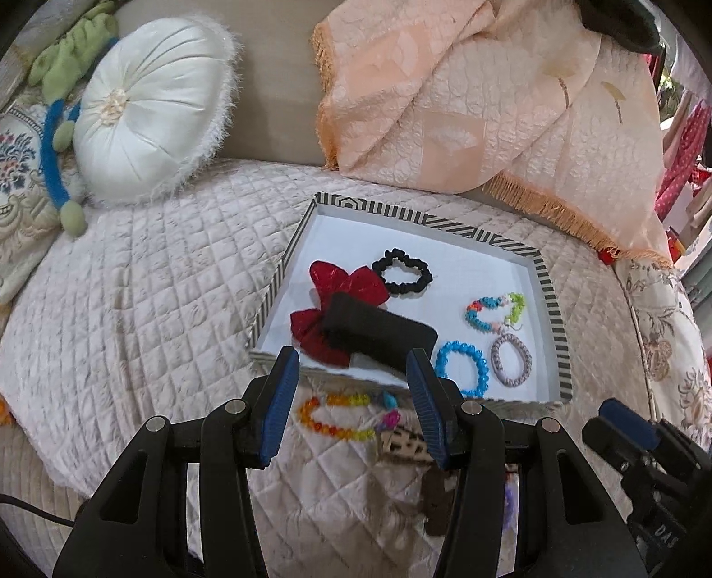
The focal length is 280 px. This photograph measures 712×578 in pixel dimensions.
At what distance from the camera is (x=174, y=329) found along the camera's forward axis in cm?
25.1

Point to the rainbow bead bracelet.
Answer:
(342, 416)

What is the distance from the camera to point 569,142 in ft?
1.034

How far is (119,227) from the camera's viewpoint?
32.6cm

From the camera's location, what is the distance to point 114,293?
0.830 feet

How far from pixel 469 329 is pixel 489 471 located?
0.838ft

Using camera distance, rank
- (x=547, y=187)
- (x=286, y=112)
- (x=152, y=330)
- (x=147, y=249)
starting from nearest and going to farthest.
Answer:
(x=152, y=330), (x=147, y=249), (x=547, y=187), (x=286, y=112)

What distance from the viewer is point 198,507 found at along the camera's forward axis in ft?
0.498

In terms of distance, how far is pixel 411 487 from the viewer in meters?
0.188

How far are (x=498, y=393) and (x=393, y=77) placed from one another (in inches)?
16.88

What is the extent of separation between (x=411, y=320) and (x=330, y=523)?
0.638 ft

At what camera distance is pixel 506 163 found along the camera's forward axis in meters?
0.363

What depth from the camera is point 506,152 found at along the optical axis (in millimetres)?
349

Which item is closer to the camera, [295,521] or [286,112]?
[295,521]

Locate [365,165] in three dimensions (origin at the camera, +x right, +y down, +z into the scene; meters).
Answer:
(0.016, -0.208, 0.436)

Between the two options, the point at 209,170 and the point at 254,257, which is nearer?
the point at 254,257

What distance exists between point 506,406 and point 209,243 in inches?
15.52

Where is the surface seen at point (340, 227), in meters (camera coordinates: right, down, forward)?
(-0.020, -0.080, 0.358)
